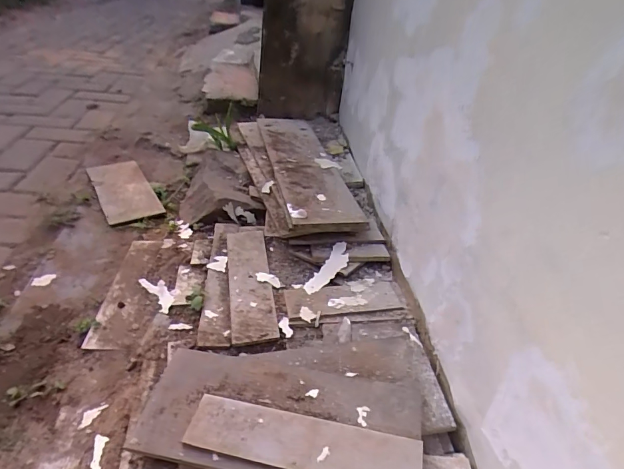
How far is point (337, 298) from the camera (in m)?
0.721
